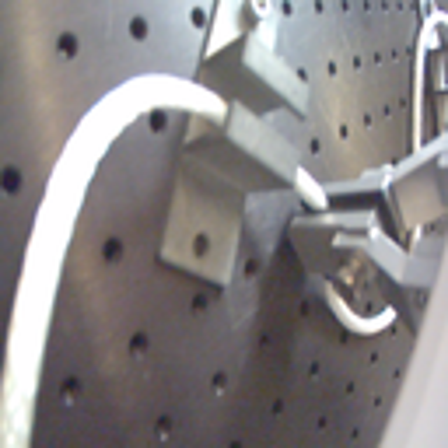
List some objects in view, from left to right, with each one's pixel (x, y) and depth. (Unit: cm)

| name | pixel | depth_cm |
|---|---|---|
| gray metal bracket | [218, 169] | 12.2 |
| white cable | [365, 327] | 18.3 |
| white cable | [432, 22] | 23.9 |

